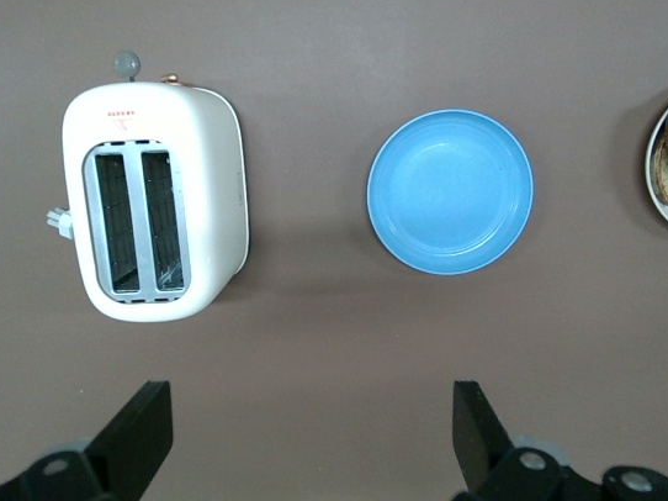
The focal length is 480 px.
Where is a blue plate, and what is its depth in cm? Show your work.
Location: (451, 189)
Endpoints: (367, 192), (533, 192)
Apparent span = 533 - 367 = 166 px
Physical span: about 19.8 cm
Distance from the camera = focal length * physical span / apparent span = 480 * 19.8 / 166 = 57.3 cm
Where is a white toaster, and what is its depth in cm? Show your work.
Location: (155, 217)
Endpoints: (137, 83), (156, 321)
Apparent span = sqrt((156 - 137)^2 + (321 - 83)^2) = 239 px
Physical span: about 21.6 cm
Distance from the camera = focal length * physical span / apparent span = 480 * 21.6 / 239 = 43.4 cm
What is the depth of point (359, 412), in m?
0.642
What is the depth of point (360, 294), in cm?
61.4
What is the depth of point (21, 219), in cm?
59.3
